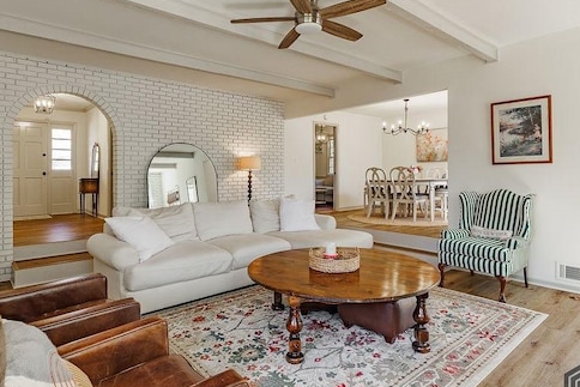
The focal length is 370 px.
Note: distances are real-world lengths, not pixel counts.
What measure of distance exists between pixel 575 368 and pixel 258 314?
2076 millimetres

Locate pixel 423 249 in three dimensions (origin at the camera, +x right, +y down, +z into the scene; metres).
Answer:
(1.83, 0.77, 5.23)

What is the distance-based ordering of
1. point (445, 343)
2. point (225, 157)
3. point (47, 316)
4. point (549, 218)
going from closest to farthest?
point (47, 316)
point (445, 343)
point (549, 218)
point (225, 157)

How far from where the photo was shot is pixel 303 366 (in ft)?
7.41

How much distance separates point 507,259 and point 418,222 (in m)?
3.42

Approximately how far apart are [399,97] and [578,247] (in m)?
2.68

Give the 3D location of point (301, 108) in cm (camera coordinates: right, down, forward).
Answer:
(20, -154, 669)

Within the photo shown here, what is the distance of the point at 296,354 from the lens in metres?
2.32

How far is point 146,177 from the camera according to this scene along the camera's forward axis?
5196 mm

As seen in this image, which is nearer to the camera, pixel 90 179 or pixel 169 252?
pixel 169 252

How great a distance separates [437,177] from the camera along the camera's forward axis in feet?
28.9

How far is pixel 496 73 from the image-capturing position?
4134 mm

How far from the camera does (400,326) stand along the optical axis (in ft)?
8.36

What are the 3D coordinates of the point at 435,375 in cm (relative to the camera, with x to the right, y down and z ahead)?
(82, 103, 217)

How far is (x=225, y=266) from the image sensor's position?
342 cm

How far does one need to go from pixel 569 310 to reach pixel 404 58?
10.0 ft

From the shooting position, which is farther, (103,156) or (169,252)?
(103,156)

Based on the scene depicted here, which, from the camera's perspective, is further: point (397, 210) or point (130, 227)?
point (397, 210)

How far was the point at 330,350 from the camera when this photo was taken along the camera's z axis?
8.02 ft

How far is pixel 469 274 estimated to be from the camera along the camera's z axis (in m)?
4.27

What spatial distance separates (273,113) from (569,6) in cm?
458

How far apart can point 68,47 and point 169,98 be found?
165 centimetres

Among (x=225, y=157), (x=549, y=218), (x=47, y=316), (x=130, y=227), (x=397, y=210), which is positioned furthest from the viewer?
(x=397, y=210)
